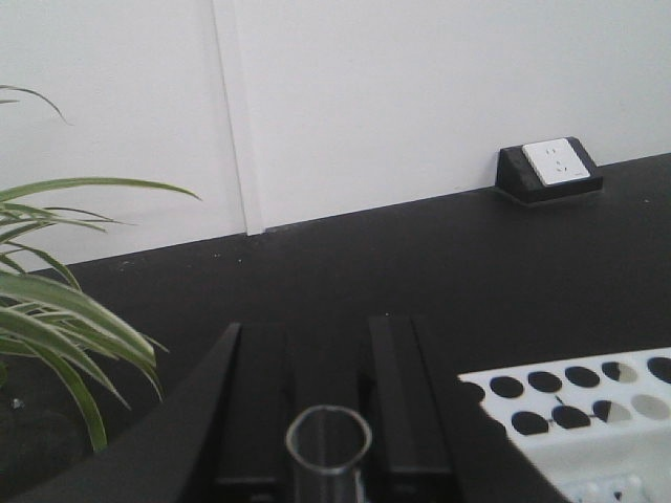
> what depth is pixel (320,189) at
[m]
0.837
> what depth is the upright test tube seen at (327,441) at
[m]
0.088
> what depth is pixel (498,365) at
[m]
0.529
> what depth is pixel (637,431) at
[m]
0.332
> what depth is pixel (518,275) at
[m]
0.674
